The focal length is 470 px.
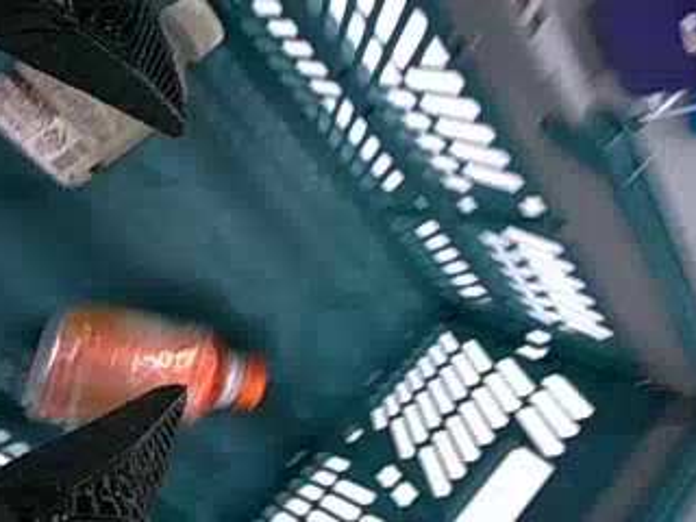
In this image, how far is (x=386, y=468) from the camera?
0.327 m

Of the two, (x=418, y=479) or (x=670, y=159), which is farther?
(x=670, y=159)

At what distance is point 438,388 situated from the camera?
0.352 m

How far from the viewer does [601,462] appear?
0.757 ft

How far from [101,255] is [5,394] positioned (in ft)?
0.344

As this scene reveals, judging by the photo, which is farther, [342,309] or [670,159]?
[670,159]

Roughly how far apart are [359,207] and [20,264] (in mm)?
233

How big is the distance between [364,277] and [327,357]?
0.242ft

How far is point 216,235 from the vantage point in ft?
1.141

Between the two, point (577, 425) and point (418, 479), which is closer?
point (577, 425)

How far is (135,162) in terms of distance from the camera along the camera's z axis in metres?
0.320

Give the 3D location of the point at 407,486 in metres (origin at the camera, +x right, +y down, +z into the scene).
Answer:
(0.039, 0.146, 0.303)

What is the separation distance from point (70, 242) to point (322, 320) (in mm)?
186

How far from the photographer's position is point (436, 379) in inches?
14.25

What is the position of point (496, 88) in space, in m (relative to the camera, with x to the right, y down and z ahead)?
(0.057, -0.066, 0.177)

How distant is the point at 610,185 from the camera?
16.9 cm

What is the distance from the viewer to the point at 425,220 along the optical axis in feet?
1.066
